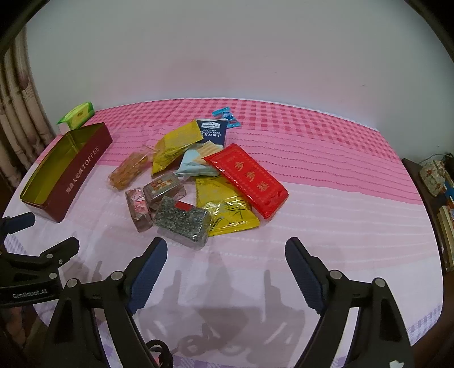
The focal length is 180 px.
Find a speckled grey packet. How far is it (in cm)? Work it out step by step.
Location: (185, 220)
Edge pixels: (178, 235), (190, 204)
Size in the image = sqrt((190 - 178)**2 + (235 - 204)**2) = 33 px
Actual size ~ 3.5 cm
Distance = focal length * actual size / size in the image = 180 * 3.5 / 33 = 19.1 cm
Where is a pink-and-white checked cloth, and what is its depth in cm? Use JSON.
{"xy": [227, 303], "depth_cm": 14.8}
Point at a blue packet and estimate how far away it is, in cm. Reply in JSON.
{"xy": [212, 129], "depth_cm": 26.2}
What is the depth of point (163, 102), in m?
0.453
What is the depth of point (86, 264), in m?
0.163
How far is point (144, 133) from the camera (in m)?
0.343
